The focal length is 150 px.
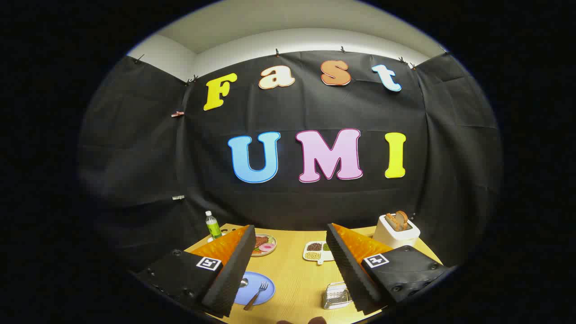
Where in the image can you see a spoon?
(243,282)

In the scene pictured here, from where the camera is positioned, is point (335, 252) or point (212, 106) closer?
point (335, 252)

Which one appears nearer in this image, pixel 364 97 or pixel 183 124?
pixel 364 97

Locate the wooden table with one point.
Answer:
(293, 279)

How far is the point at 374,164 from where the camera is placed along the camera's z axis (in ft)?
2.348

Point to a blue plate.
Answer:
(265,294)

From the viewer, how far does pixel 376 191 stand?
2.378ft

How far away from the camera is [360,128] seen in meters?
0.713

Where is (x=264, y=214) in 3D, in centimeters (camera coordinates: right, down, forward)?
(-16.5, 32.4, 84.9)

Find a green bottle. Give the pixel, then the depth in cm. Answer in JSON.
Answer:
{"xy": [213, 225], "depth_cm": 62.7}

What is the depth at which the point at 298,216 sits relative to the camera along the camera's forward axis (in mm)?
813

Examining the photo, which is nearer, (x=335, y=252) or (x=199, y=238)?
(x=335, y=252)

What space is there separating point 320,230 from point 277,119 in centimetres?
78.0

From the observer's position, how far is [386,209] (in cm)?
72.1

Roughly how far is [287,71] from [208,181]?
988 mm

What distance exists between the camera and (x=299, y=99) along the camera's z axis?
756mm

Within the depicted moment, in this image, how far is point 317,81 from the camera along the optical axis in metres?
0.725

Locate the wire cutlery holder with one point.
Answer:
[337,294]

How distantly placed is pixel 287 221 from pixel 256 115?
2.434 feet

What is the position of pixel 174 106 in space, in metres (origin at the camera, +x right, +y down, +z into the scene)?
(-1.001, -0.601, 0.849)

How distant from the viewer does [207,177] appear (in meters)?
0.899

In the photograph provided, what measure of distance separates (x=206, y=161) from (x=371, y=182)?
3.422 feet
